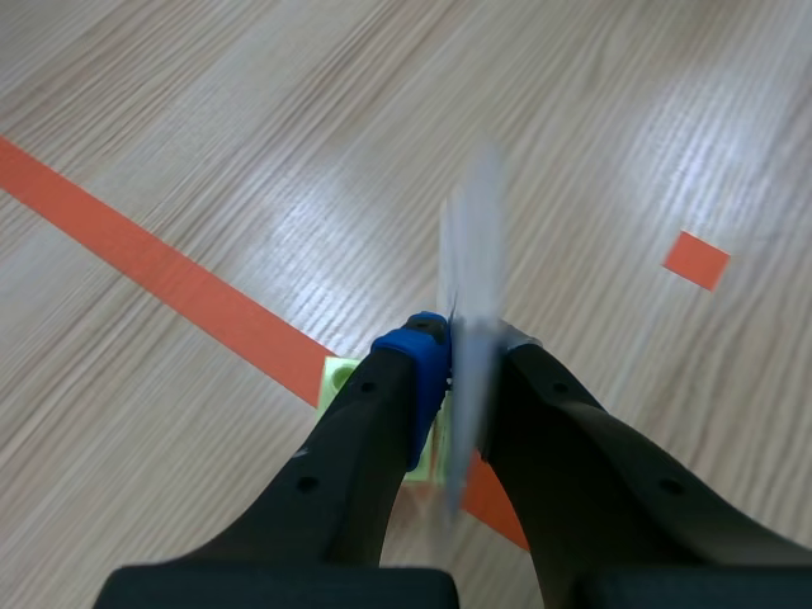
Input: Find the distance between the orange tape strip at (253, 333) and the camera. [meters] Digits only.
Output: 0.195
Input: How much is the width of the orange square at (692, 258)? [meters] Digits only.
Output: 0.021
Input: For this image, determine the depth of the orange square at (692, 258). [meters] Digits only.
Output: 0.194
